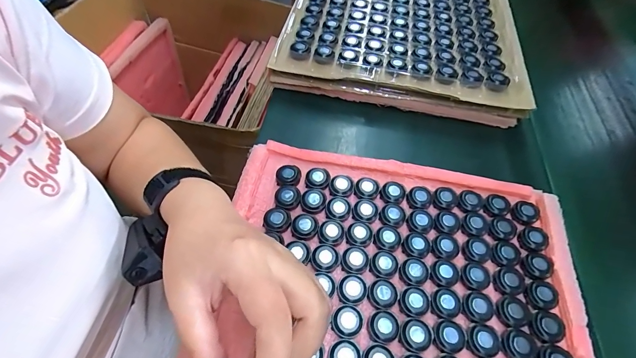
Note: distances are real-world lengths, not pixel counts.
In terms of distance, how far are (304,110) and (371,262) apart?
0.26m

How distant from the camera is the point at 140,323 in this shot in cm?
30.9

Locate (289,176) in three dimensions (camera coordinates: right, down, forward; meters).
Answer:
(-0.035, -0.003, 0.389)

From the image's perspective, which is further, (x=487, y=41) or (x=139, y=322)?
(x=487, y=41)

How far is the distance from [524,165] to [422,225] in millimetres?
232

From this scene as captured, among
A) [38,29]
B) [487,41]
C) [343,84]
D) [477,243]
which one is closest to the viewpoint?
[38,29]

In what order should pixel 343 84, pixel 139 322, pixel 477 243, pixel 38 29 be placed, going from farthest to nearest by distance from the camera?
pixel 343 84 → pixel 477 243 → pixel 139 322 → pixel 38 29

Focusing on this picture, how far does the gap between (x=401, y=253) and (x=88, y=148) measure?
0.32m

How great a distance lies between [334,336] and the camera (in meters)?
0.31

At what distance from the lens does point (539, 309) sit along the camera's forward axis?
323mm

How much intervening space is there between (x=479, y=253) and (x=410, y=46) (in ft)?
1.09

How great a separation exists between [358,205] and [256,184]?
125 millimetres

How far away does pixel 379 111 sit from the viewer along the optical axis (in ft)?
1.65

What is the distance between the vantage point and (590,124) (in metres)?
0.54

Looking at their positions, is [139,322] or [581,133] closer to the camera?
[139,322]

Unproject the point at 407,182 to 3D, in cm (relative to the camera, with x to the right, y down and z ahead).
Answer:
(11.5, 0.5, 41.4)

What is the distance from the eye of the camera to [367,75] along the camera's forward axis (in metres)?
0.47

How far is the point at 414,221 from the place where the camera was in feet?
1.21

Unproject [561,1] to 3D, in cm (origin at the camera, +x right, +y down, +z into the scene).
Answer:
(83.2, -60.8, 110.2)

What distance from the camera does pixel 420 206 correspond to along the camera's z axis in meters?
0.38

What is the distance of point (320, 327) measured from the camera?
0.17 m

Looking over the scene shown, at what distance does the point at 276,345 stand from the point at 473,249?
0.28 m

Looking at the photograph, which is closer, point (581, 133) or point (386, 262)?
point (386, 262)
